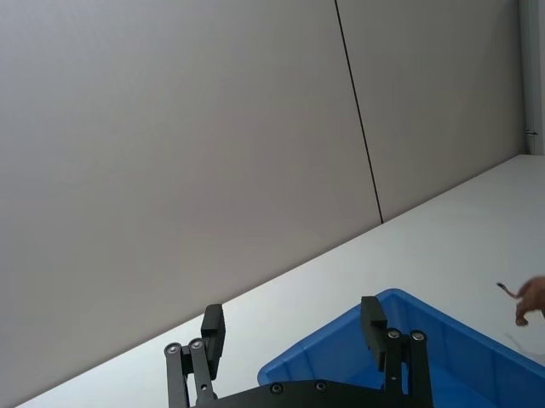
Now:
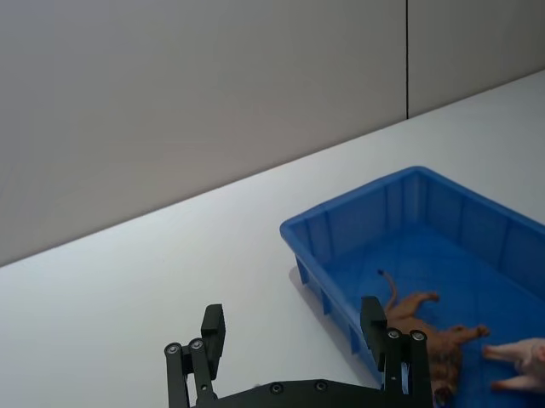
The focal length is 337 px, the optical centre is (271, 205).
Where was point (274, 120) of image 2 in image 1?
[252, 240]
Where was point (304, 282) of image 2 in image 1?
out of view
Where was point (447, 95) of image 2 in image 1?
[416, 196]
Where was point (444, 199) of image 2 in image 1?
[424, 324]
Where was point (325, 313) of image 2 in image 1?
out of view
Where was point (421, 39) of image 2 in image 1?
[380, 152]
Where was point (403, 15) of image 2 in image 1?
[360, 135]
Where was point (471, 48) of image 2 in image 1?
[428, 154]
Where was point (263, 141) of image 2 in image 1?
[243, 262]
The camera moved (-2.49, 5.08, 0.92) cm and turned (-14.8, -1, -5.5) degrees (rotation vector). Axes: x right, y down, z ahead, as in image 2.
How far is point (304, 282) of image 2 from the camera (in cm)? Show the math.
Match in image 1: out of view, so can't triangulate
Depth by eye ≈ 32.1 cm
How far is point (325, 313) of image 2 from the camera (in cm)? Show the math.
Match in image 1: out of view, so can't triangulate
Depth by eye ≈ 29.4 cm
